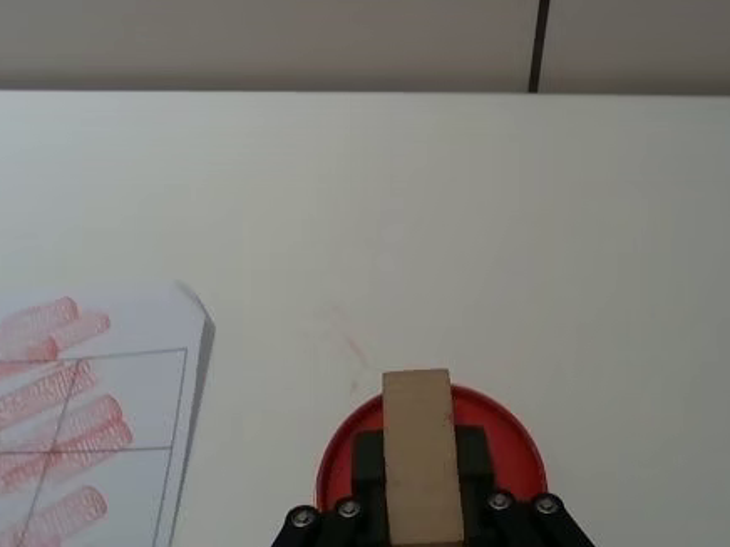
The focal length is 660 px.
At which pixel can you see a red round dish, and how far away, in mm? If something is missing from the image, reply "n/a".
Answer:
(519,439), 192 mm
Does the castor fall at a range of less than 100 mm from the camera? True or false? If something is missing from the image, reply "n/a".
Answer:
n/a
Let me know the depth of the surface at (586,335).
Answer:
roughly 221 mm
